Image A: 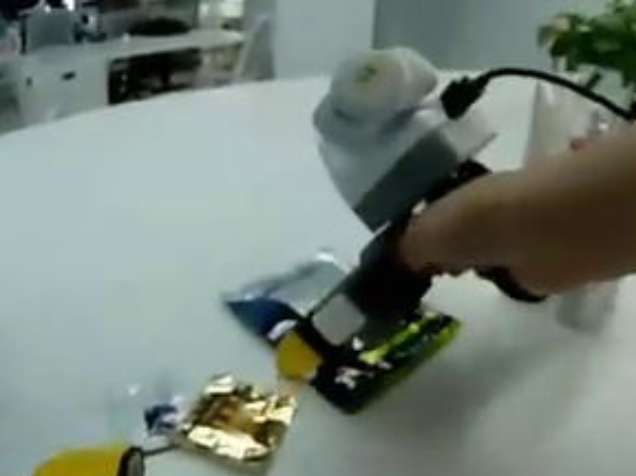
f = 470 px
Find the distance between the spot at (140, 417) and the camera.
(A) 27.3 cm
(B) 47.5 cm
(A) 27.3 cm
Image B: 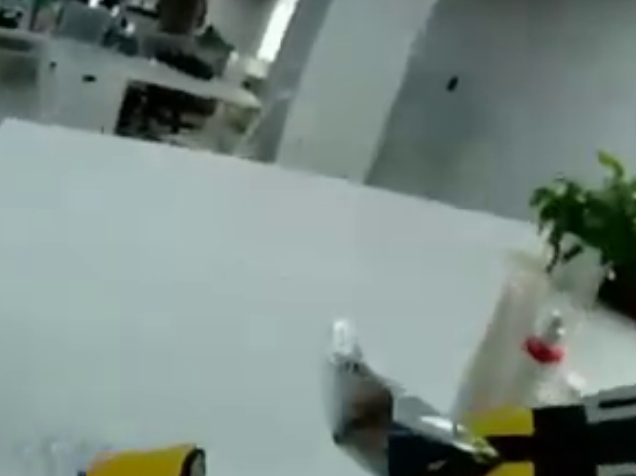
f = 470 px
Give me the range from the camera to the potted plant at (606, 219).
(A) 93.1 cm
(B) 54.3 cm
(A) 93.1 cm
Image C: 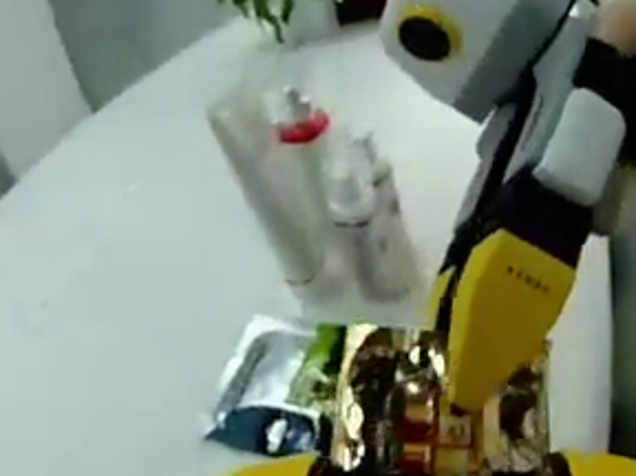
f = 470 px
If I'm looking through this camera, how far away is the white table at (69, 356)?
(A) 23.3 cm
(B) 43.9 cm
(B) 43.9 cm
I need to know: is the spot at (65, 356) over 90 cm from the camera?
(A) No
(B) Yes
(A) No
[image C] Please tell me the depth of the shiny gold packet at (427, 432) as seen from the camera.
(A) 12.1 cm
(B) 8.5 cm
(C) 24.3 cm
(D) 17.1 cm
(A) 12.1 cm
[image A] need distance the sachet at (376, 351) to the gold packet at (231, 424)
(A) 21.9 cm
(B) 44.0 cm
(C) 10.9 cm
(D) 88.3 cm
(C) 10.9 cm
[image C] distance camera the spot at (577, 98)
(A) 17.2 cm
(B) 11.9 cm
(B) 11.9 cm
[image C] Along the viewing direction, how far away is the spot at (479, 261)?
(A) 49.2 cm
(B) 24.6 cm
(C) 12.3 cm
(C) 12.3 cm
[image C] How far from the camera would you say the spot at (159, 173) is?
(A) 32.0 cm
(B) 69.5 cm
(B) 69.5 cm
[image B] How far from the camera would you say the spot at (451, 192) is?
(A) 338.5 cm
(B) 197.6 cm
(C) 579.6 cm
(A) 338.5 cm
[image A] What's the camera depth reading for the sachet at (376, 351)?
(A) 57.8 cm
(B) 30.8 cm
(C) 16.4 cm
(B) 30.8 cm
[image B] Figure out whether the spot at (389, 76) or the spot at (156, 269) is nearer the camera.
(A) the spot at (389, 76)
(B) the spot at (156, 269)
(B) the spot at (156, 269)
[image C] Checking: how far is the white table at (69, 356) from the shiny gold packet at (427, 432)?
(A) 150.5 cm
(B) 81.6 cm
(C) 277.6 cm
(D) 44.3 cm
(D) 44.3 cm
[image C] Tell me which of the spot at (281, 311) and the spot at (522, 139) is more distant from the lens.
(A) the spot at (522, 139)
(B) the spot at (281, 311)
(B) the spot at (281, 311)
